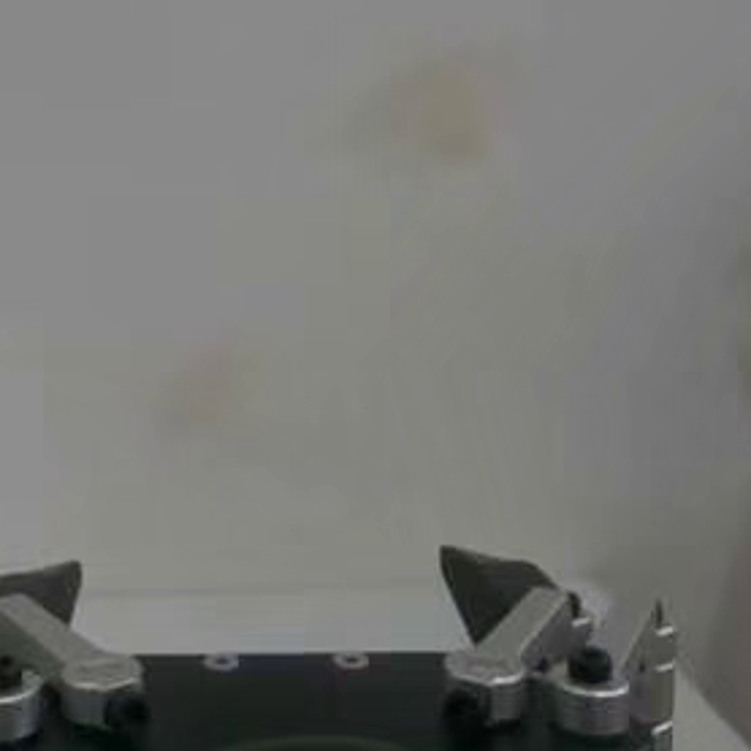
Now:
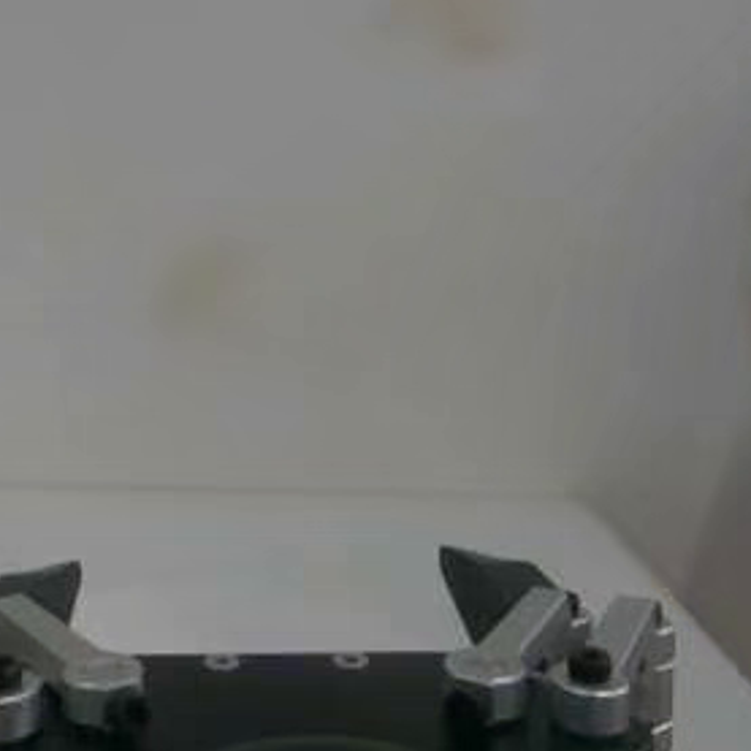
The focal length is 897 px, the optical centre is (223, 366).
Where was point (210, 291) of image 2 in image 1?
[210, 400]
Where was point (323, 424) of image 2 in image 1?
[330, 520]
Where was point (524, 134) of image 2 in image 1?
[503, 231]
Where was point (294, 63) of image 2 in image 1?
[275, 181]
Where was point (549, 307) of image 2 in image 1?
[542, 393]
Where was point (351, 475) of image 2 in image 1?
[361, 569]
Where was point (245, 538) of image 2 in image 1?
[258, 641]
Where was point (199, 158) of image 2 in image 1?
[191, 275]
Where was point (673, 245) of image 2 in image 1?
[659, 326]
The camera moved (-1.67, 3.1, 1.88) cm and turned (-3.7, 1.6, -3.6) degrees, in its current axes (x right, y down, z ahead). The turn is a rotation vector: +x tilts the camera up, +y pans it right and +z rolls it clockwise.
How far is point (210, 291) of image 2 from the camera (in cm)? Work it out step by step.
Same point in image 1: (210, 400)
Lens distortion: small
Corrected for the turn = (210, 400) rotated by (3.7, -1.6, 3.6) degrees = (185, 340)
Disparity in y = 340 − 291 = 49 px
Pixels from centre = 340 − 366 = -26 px
Depth = (focal length × move down − pixels from centre × move ahead) ÷ disparity = (897 × 3.1 − (-26) × 1.88) ÷ 49 = (2780.7 − (-48.88)) ÷ 49 = 2829.58 ÷ 49 = 57.7 cm
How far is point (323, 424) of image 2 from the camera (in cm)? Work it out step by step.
Same point in image 1: (330, 520)
Lens distortion: small
Corrected for the turn = (330, 520) rotated by (3.7, -1.6, 3.6) degrees = (296, 466)
Disparity in y = 466 − 424 = 42 px
Pixels from centre = 466 − 366 = 100 px
Depth = (focal length × move down − pixels from centre × move ahead) ÷ disparity = (897 × 3.1 − 100 × 1.88) ÷ 42 = (2780.7 − 188) ÷ 42 = 2592.7 ÷ 42 = 61.7 cm
